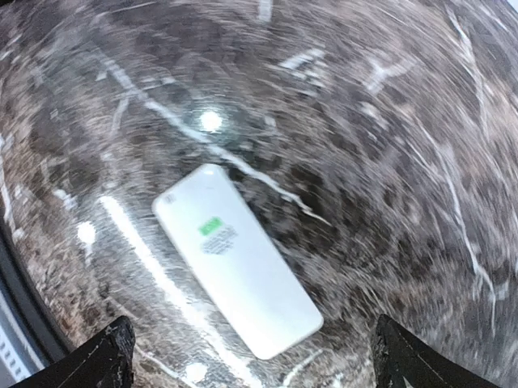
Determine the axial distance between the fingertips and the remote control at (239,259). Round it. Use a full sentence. The approach-axis offset between the TCP and the remote control at (239,259) is 0.08 m.
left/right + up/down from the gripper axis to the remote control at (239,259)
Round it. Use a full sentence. The sideways and vertical offset from the gripper's axis to the remote control at (239,259) is 0.01 m left and 0.03 m down.
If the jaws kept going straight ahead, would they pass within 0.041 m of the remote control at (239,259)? yes
